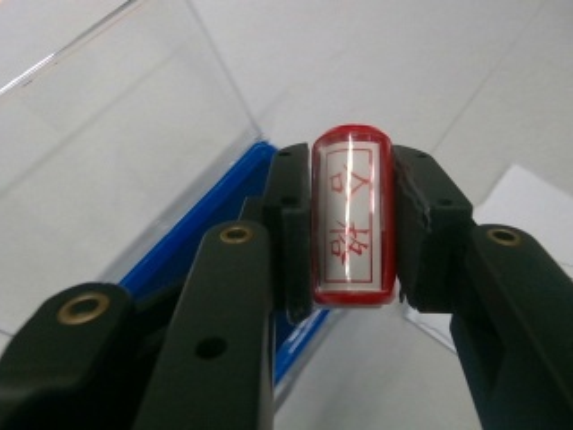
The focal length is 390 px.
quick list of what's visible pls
Gripper fingers, red labelled cylinder, clear and blue container, white sheet, pale surface
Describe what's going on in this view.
A dark gripper is holding a small red cylindrical item with a white label and red characters. Behind it, a clear and blue plastic container sits on a pale surface. There is also a white paper-like sheet on the right.
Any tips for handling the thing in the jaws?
Keep a gentle, steady grip on its sides so the smooth rounded body doesn't slip.
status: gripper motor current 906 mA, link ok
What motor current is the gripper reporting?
The gripper motor current is 906 mA.
Along the viewing direction, how far away is the red stamp near <351, 219>, in m?
0.099 metres
